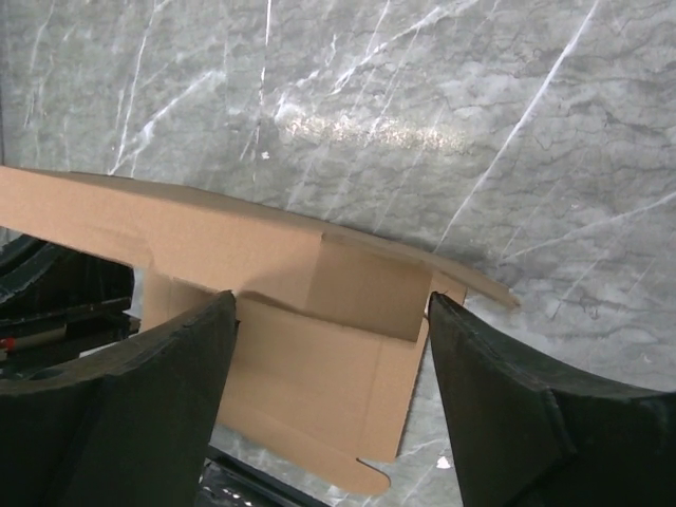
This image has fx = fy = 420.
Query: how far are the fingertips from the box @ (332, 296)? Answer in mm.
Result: 7mm.
